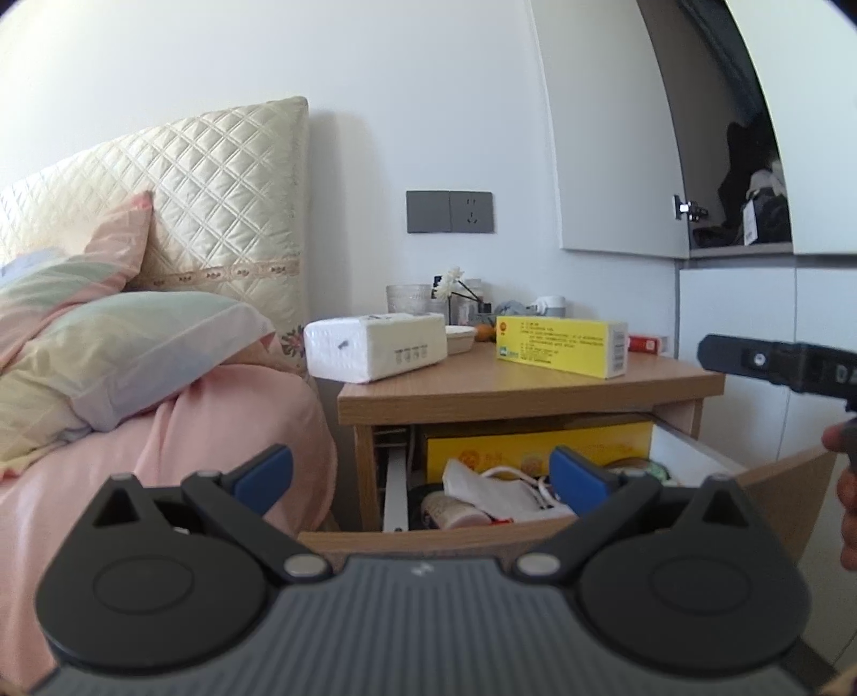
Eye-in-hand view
Input: What is the distance between the camera and the yellow box at (593, 349)? Roughly is fine. Answer in a sentence.
Output: From where the picture was taken, the yellow box at (593, 349) is about 36 cm away.
Input: Teleop here, how wide is the white tissue pack so I can set the jaws? Roughly is fine. Answer in a sentence.
Output: The white tissue pack is roughly 6 cm across.
Input: Length of the straight line joining the wooden nightstand at (471, 387) and the white tissue pack at (349, 349)? Roughly is fine. Answer in a sentence.
Output: The Euclidean distance from the wooden nightstand at (471, 387) to the white tissue pack at (349, 349) measures 12 cm.
Input: In this picture, how far from the camera is the wooden nightstand? Roughly is fine. Answer in a sentence.
Output: From the lens, the wooden nightstand is about 34 cm away.
